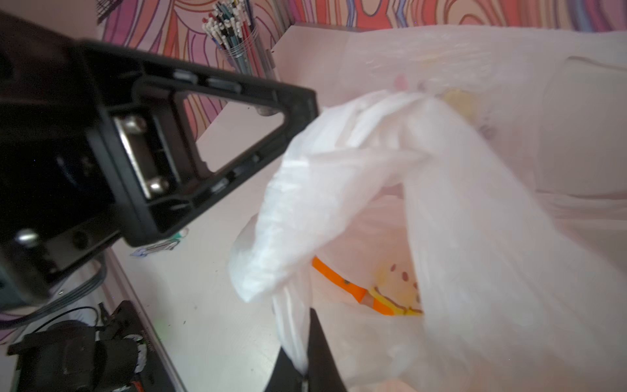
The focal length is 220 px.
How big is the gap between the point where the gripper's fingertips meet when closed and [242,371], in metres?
0.28

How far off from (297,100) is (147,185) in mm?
65

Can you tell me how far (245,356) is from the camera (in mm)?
309

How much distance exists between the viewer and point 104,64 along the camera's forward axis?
0.246ft

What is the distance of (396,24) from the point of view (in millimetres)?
494

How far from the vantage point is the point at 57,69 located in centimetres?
6.4

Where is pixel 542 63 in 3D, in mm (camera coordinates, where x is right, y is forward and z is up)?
(376, 344, 193)

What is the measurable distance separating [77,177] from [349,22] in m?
0.65

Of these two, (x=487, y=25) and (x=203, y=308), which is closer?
(x=203, y=308)

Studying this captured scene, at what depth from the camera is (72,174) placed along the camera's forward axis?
78 mm

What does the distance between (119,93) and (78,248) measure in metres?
0.05

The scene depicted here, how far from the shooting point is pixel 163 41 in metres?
0.47

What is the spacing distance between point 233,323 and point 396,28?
0.65m

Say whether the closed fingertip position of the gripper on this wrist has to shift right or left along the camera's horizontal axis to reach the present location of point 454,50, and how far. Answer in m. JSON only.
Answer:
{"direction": "right", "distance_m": 0.282}

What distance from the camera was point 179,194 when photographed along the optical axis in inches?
3.40

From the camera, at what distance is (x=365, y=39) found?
498 millimetres

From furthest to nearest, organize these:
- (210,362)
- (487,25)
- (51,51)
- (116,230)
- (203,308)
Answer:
(487,25), (203,308), (210,362), (116,230), (51,51)

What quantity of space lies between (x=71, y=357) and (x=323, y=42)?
0.69 metres

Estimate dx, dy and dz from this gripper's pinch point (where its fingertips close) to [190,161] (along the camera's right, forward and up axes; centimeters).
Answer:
(-5.0, 0.1, 6.4)

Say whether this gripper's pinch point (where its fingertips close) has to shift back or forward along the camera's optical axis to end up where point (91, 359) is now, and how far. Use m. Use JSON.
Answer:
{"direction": "forward", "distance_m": 0.191}

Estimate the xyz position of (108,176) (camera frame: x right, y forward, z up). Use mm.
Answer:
(-72, 81, 6)

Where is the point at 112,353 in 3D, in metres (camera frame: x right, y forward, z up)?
(-0.278, 0.319, -0.215)

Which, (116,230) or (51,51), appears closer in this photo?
(51,51)

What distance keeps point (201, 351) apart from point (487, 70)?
0.63m

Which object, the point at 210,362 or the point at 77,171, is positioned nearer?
the point at 77,171

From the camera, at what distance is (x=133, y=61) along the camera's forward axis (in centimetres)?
7.7

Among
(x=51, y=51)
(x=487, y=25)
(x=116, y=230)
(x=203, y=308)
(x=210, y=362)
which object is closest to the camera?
(x=51, y=51)
